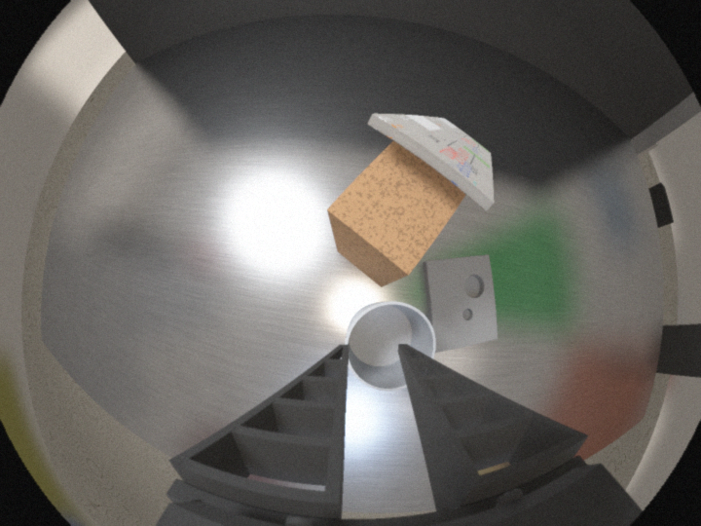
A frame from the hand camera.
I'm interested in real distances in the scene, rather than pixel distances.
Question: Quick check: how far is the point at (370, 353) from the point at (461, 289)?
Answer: 9.9 centimetres

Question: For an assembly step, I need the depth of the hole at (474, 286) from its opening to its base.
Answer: 0.9 centimetres

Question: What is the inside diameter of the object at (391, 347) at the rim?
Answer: 5.6 centimetres

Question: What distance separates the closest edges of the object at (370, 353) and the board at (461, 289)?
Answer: 1.6 centimetres

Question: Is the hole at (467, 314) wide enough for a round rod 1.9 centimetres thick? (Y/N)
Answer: N

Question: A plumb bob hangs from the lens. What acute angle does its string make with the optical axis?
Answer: 9 deg

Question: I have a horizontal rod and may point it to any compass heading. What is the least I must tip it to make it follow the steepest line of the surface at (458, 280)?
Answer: 0 deg

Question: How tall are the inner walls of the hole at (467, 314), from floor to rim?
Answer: 0.6 centimetres

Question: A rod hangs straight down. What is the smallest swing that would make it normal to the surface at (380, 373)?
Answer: 90 deg

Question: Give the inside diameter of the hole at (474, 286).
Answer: 2.2 centimetres

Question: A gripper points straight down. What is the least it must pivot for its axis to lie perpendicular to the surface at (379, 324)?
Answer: 0 deg

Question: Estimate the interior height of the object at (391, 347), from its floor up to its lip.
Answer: 5.5 centimetres

